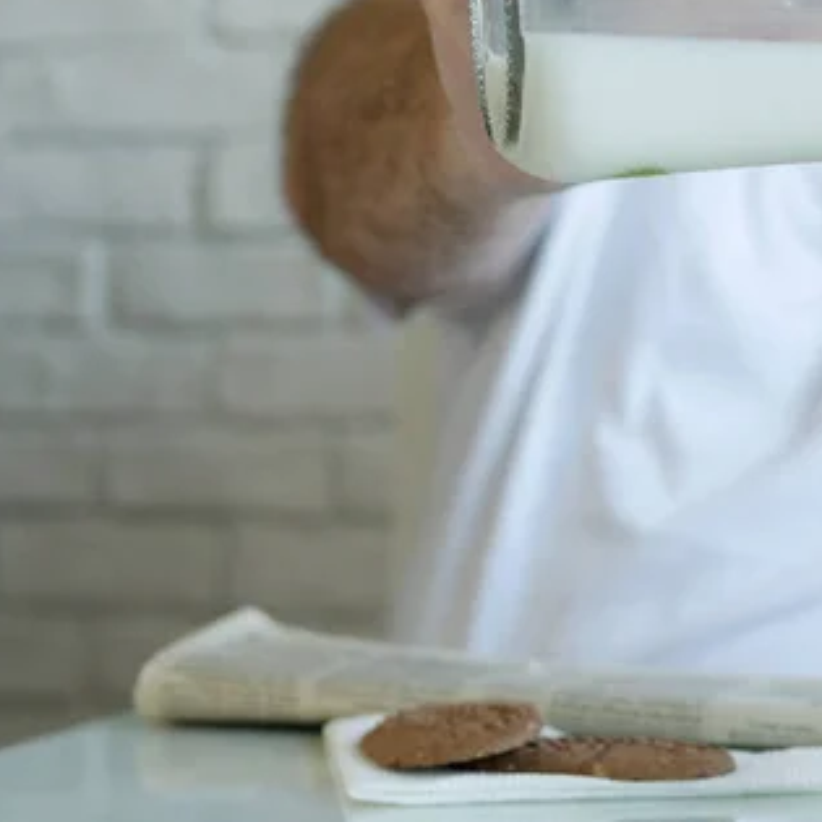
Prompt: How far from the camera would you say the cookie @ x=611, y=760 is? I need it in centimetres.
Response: 81.8 cm

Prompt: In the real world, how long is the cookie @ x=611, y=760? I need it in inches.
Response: 2.9 in

